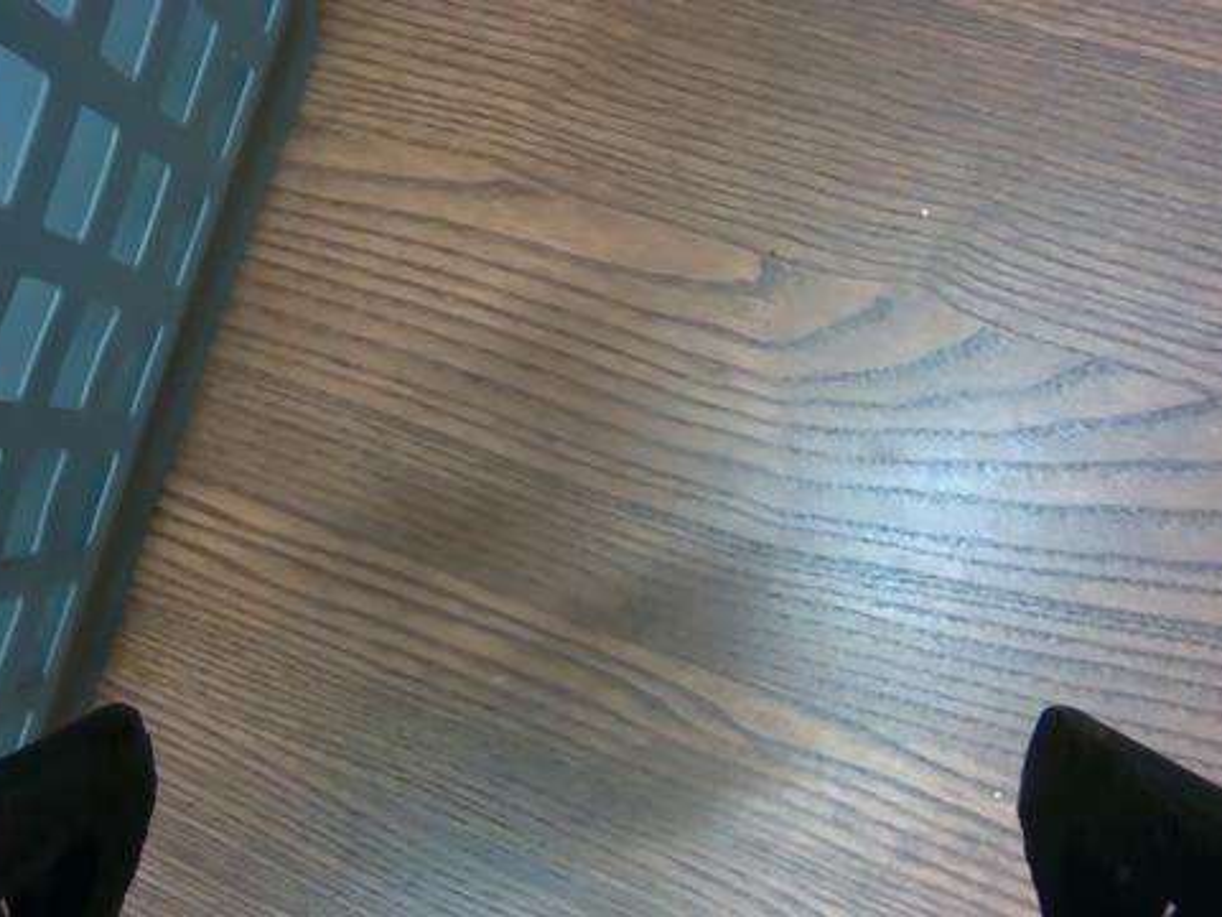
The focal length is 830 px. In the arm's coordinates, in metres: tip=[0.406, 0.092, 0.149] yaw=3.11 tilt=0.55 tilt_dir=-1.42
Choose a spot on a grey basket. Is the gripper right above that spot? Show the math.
Grey basket: pixel (19, 143)
Going straight down, the gripper lands at: (626, 614)
Offset right in the image ≈ -0.107 m
Offset up in the image ≈ 0.096 m
Image right, in the arm's axes = (cos(yaw), sin(yaw)) = (cos(3.11), sin(3.11)) = (-1.000, 0.032)
Image up, in the arm's axes = (-sin(yaw), cos(yaw)) = (-0.032, -1.000)
Move = offset right × image right + offset up × image up = -0.107 × (-1.000, 0.032) + 0.096 × (-0.032, -1.000) = (0.104, -0.099) m
Target = tip + move = (0.406, 0.092) + (0.104, -0.099) = (0.510, -0.007) m
Length of the move = √(0.104² + (-0.099)²) = 0.144 m
Lined up (within 0.02 m)? 0.144 ≥ 0.02, so no
